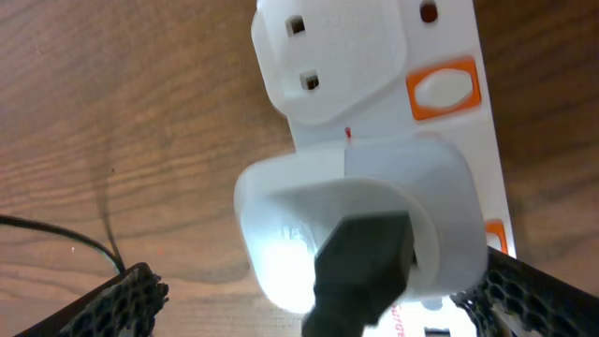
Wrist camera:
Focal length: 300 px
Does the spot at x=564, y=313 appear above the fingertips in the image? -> No
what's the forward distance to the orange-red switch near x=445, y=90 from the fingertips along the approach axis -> 2.2 cm
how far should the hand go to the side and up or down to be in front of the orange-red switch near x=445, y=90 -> Right: 4.5 cm / up: 5.4 cm
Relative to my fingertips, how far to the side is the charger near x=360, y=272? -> Right: 1.1 cm
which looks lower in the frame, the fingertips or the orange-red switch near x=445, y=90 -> The fingertips
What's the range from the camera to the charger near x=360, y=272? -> 4.8 cm
